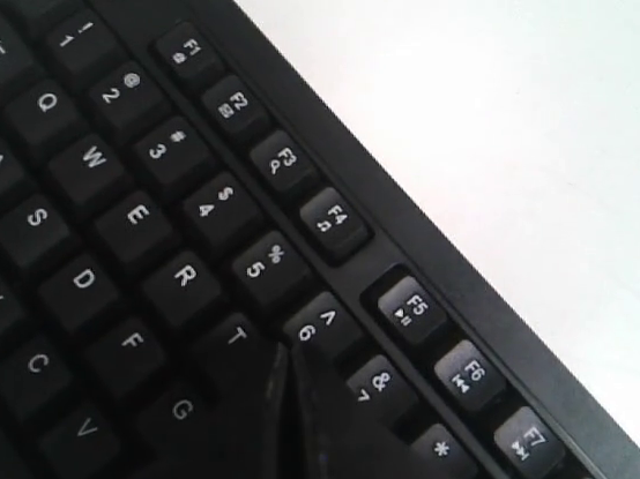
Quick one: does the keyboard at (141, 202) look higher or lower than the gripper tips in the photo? higher
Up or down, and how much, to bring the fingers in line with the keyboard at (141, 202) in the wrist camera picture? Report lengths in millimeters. up: 37
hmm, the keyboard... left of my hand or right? left
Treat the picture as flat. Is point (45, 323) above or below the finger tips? above
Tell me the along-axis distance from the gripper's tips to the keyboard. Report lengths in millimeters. 32
